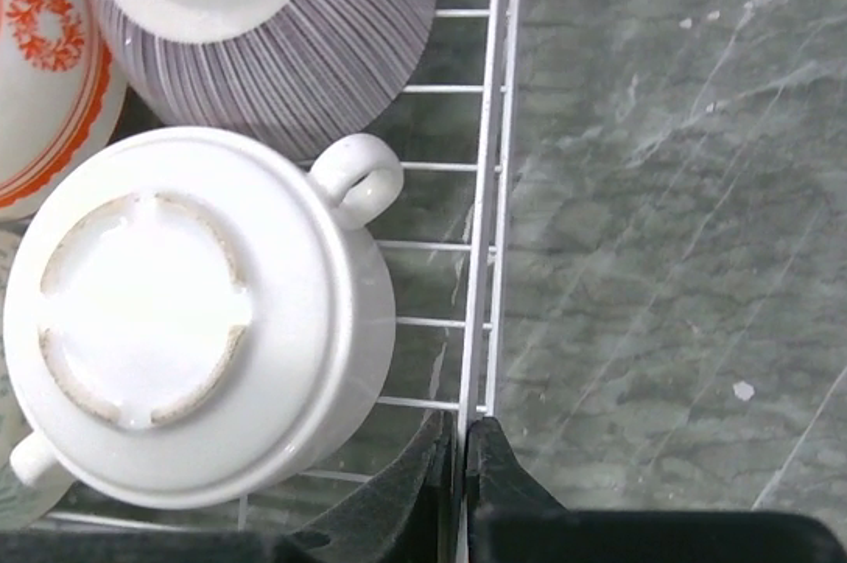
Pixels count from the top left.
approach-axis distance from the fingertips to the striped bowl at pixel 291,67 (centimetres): 9.0
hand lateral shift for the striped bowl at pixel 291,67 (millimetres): left: 53
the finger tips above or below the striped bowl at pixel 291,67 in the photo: below
